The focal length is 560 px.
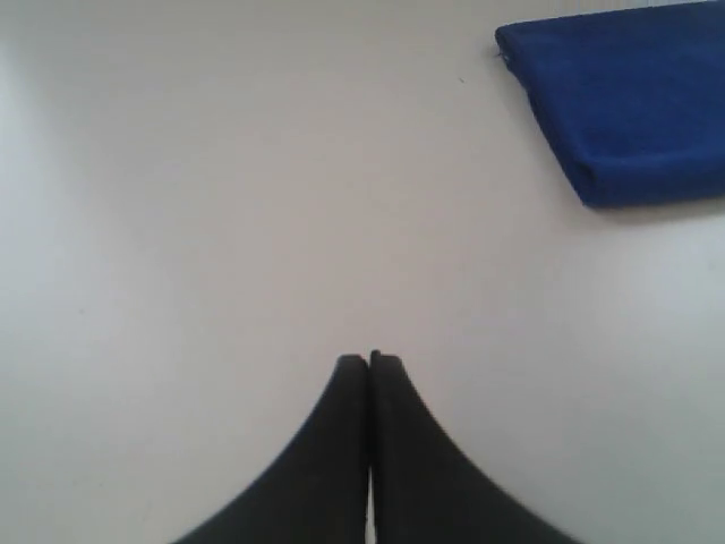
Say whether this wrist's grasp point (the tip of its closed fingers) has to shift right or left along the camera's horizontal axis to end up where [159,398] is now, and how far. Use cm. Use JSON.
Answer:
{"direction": "left", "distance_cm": 8.6}

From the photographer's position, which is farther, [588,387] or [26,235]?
[26,235]

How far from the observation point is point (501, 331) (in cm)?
25.2

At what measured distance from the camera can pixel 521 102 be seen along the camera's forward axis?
0.370 metres

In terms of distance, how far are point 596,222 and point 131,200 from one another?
0.256 metres

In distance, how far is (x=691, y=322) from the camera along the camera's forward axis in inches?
9.86

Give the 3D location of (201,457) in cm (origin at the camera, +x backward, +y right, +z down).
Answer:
(-21.9, -6.2, 8.2)

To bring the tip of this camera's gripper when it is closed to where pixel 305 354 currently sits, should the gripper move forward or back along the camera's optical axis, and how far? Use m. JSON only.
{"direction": "forward", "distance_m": 0.128}

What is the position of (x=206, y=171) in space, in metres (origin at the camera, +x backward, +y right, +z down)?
(-0.335, -0.092, -0.045)

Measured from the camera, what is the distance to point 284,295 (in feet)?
0.885

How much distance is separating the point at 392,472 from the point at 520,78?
0.355 meters

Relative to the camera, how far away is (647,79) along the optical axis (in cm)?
36.2

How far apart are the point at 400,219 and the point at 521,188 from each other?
2.85 inches

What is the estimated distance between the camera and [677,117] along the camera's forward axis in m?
0.334

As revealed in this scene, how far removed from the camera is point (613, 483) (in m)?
0.206

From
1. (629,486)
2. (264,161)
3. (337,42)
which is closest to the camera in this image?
(629,486)

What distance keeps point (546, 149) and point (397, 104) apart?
10.2 centimetres

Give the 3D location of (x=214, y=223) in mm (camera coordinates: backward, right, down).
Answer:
(-304, -79, -13)

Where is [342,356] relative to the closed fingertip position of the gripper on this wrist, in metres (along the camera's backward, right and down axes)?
(-0.117, -0.009, 0.015)

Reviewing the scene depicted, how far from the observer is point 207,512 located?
206 millimetres

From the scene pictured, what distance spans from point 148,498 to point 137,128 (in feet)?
0.792

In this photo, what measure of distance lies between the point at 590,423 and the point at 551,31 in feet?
0.962

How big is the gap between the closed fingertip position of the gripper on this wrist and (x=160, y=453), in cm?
13.8

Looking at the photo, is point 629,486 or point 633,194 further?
point 633,194

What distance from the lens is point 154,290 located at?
275mm

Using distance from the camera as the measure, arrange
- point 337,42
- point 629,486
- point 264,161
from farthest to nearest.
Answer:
1. point 337,42
2. point 264,161
3. point 629,486

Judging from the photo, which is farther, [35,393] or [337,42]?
[337,42]
